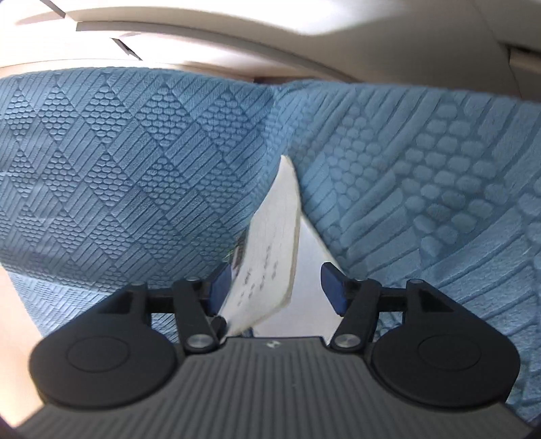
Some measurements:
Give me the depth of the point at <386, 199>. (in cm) around 14.9 centimetres
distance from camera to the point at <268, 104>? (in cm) around 29.4 centimetres
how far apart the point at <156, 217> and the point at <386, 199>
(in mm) around 317 millimetres
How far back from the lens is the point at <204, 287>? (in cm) around 9.4 centimetres
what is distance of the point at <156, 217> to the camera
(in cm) around 34.6 centimetres
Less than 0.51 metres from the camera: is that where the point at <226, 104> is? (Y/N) Y
